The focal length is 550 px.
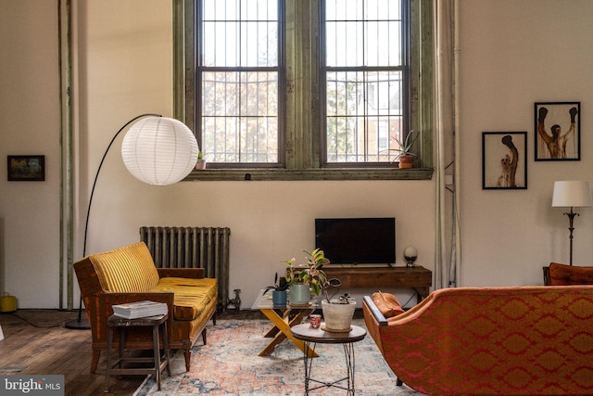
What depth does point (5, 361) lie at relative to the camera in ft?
14.7

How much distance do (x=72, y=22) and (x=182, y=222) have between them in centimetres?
269

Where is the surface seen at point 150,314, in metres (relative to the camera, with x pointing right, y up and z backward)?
(-1.05, -0.84, -3.97)

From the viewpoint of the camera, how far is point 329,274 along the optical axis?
6.14 m

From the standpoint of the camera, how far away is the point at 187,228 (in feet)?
21.3

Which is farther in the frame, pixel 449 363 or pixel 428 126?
pixel 428 126

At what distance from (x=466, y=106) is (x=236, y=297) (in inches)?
142

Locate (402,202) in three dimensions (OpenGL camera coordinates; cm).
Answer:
(129, -6, -668)

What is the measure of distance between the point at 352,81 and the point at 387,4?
1062 millimetres

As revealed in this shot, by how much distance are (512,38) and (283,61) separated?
2784mm

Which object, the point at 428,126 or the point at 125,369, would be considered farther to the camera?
the point at 428,126

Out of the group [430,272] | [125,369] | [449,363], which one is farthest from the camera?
[430,272]

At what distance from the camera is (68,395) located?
3703 millimetres

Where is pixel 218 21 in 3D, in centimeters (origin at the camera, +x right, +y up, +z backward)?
(-97, 219, -685)

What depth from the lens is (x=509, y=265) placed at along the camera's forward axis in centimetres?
665

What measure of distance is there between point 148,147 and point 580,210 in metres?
5.05

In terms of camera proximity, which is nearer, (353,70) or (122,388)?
(122,388)

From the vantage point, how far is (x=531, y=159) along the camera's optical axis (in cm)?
661

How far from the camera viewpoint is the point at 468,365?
10.6ft

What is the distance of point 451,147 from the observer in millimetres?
6660

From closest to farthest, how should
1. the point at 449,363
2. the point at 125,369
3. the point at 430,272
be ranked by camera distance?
the point at 449,363, the point at 125,369, the point at 430,272

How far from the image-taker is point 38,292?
658 centimetres

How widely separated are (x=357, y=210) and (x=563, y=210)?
2.47 m
